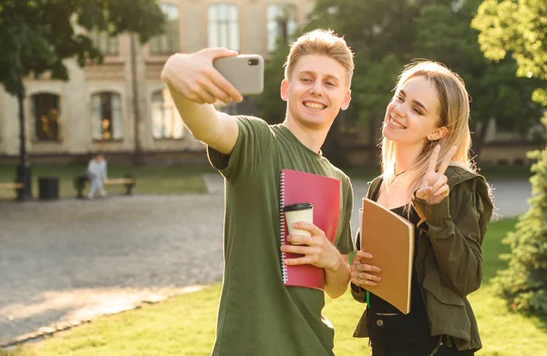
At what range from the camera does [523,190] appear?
2370 centimetres

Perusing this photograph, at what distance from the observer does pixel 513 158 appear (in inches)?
1492

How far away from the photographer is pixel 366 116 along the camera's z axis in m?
29.3

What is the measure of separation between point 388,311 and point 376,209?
44 centimetres

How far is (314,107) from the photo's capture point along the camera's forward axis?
2.62 meters

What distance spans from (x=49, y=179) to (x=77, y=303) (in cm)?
1494

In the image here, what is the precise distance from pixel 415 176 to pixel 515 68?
27031 millimetres

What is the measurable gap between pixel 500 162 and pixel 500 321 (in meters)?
33.0

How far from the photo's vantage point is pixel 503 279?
7.24 meters

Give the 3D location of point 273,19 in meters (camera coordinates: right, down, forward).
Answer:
(-0.03, -9.32, 39.66)

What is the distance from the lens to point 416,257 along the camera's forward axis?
2705 mm

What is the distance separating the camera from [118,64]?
3847cm

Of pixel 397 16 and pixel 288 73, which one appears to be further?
pixel 397 16

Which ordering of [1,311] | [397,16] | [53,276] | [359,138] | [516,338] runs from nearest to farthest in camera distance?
[516,338] < [1,311] < [53,276] < [397,16] < [359,138]

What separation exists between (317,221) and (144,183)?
26.6 meters

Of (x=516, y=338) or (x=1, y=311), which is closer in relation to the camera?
(x=516, y=338)

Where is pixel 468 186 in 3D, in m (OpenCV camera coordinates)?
(0.75, 0.03, 2.62)

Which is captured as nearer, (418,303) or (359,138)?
(418,303)

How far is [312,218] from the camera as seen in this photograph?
2.51 m

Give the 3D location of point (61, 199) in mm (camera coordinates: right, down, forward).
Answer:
(-6973, 720, 22203)

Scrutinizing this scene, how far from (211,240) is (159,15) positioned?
9464 millimetres

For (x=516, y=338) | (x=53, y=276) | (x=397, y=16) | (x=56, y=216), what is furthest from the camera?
(x=397, y=16)

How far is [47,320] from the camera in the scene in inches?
275
